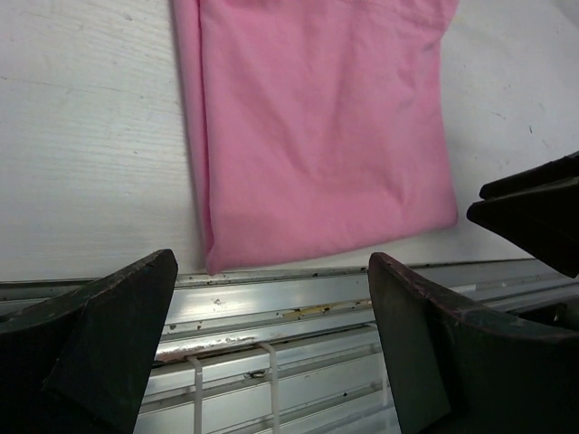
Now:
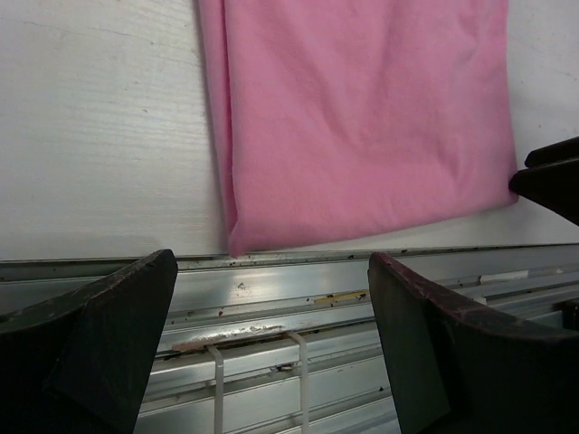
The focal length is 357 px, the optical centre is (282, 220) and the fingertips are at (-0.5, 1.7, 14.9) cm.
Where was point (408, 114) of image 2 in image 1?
[358, 151]
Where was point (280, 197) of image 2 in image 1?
[251, 223]
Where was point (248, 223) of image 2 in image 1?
[223, 246]
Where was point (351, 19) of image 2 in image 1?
[308, 74]
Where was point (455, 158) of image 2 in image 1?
[400, 187]
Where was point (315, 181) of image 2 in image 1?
[280, 209]
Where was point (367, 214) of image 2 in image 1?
[326, 237]
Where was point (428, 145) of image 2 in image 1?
[376, 176]
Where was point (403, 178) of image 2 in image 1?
[356, 205]
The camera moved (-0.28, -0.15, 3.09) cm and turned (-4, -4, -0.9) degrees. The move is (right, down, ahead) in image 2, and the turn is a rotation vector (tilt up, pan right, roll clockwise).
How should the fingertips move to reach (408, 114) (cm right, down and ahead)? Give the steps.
In image 1: (358, 151)
Lens distortion: small
With the camera's turn undone = (358, 151) rotated by (4, 4, 0.9) degrees = (387, 125)
Parallax in x = 387 - 408 = -21 px
Pixels from centre = 387 - 282 = 105 px
Depth = (focal length * move right - pixels from centre * move ahead) / parallax = (357 * (-0.28) - 105 * 3.09) / (-21) = (-99.96 - 324.45) / (-21) = -424.41 / (-21) = 20.2 cm
Right of the camera = (x - centre x) * depth / focal length = (408 - 282) * 20.2 / 357 = 7.1 cm
Down from the camera = (y - centre y) * depth / focal length = (114 - 220) * 20.2 / 357 = -6.0 cm
From the fingertips = (right, down, depth) - fingertips = (7.1, -6.0, 20.2) - (-0.5, 1.7, 14.9) = (7.6, -7.7, 5.3) cm
Would closing now pinch that exact spot? no
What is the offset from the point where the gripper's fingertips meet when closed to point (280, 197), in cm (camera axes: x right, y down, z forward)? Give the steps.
In image 1: (251, 223)
Lens distortion: small
With the camera's turn undone = (251, 223) rotated by (4, 4, 0.9) degrees = (276, 198)
Parallax in x = 276 - 280 = -4 px, too small to triangulate
Estimated depth: about 16.5 cm
Right of the camera = (x - centre x) * depth / focal length = (280 - 282) * 16.5 / 357 = -0.1 cm
Down from the camera = (y - centre y) * depth / focal length = (197 - 220) * 16.5 / 357 = -1.1 cm
From the fingertips = (right, down, depth) - fingertips = (-0.1, -1.1, 16.5) - (-0.5, 1.7, 14.9) = (0.4, -2.8, 1.6) cm
Would closing now pinch that exact spot? no
